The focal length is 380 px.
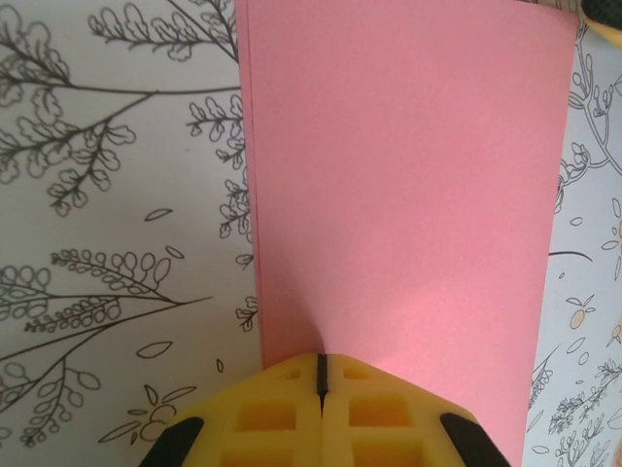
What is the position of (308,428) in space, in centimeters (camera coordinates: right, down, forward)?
(-0.1, 3.1, 6.0)

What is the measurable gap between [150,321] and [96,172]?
30 mm

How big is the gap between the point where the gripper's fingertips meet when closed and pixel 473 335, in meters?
0.055

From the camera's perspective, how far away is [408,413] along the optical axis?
0.215 ft

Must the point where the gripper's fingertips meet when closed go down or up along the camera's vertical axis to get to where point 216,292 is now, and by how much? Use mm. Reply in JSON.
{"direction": "up", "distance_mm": 22}

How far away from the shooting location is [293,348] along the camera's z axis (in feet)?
0.295

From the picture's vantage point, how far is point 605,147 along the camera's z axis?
0.128 metres

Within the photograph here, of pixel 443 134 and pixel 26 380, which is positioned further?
pixel 443 134

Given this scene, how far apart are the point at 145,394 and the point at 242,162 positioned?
0.167ft

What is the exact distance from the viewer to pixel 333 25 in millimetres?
77

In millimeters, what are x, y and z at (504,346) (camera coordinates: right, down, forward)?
(65, 38, 128)

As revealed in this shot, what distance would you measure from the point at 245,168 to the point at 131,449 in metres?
0.063

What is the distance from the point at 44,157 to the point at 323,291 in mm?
60

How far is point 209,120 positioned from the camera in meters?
0.070

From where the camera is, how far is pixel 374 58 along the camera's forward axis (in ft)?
0.270

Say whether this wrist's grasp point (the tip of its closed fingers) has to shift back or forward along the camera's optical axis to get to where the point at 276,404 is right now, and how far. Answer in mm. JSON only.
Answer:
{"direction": "back", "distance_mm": 22}

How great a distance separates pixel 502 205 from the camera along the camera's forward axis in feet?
0.365

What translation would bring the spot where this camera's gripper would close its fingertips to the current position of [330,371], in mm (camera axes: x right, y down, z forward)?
(2, -5, -13)

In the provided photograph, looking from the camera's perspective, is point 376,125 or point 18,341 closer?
point 18,341

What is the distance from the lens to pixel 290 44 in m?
0.073

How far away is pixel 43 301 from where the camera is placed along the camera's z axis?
0.065m

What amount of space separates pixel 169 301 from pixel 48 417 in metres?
0.030

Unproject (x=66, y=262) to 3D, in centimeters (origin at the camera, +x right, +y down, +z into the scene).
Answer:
(-4.3, 0.5, 6.5)

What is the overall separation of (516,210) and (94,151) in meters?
0.111
